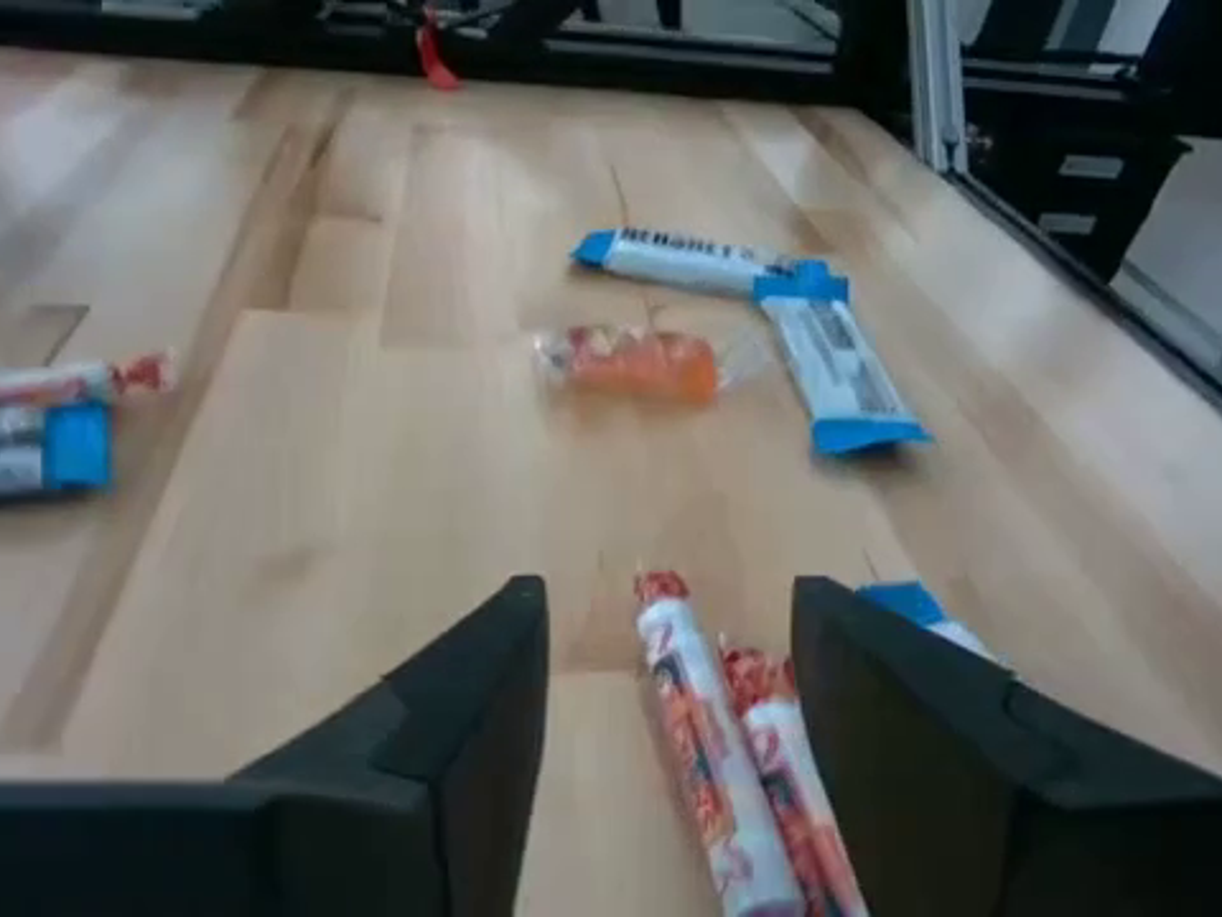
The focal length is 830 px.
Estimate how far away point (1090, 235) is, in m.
0.584
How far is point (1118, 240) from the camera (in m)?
0.590
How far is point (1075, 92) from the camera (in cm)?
53.7
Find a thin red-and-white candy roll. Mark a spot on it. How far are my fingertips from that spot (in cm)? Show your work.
Where the fingertips would meet: pixel (674, 610), depth ≈ 11.0 cm
Thin red-and-white candy roll: pixel (696, 673), depth ≈ 15.6 cm
Forward = object depth - fingertip depth = 15.6 - 11.0 = 4.6 cm
Right of the fingertips ≈ 0.8 cm
Down from the fingertips ≈ 2.0 cm
Total distance = √(forward² + right² + down²) = √(4.6² + 0.8² + 2.0²) = 5.1 cm
